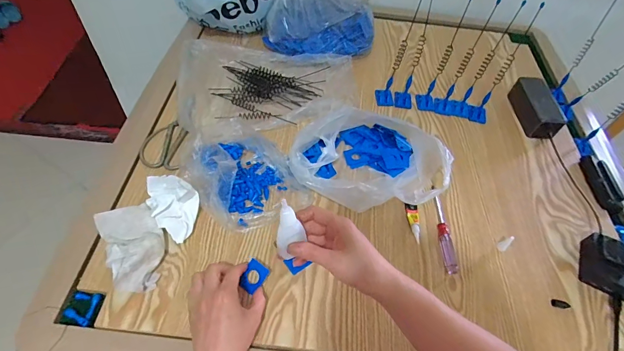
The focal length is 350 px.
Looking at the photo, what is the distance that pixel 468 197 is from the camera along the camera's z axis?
0.60 m

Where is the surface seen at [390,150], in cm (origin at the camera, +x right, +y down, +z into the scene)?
(14.1, -4.5, 62.6)

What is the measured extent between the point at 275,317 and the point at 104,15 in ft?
4.14

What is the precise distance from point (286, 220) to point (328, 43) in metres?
0.52

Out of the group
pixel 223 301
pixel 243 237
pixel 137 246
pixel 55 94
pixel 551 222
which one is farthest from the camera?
pixel 55 94

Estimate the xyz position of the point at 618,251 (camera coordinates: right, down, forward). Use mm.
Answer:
(448, 110, 510)

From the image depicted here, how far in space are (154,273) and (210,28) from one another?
610 millimetres

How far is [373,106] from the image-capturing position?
0.73 meters

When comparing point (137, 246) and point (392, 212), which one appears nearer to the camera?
point (137, 246)

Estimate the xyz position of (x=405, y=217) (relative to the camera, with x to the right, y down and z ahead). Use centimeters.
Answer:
(15.1, 6.7, 56.5)

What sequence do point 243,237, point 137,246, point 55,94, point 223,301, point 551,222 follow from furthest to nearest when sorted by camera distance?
point 55,94 → point 551,222 → point 243,237 → point 137,246 → point 223,301

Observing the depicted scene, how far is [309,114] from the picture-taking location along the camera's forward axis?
0.67 meters

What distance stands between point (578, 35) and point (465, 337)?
89.1 cm

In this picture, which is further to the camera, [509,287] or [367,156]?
[367,156]

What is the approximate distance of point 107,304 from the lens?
45.7cm

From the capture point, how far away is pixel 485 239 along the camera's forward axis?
0.56 m

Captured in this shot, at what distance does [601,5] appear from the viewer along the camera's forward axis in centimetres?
76.6

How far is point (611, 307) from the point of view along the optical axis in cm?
50.3

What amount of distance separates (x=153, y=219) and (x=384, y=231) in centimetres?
34.6

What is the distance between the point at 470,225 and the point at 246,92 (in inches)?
19.11

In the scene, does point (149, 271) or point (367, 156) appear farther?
point (367, 156)

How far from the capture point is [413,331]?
39.2cm

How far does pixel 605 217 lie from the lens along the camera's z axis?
599 millimetres
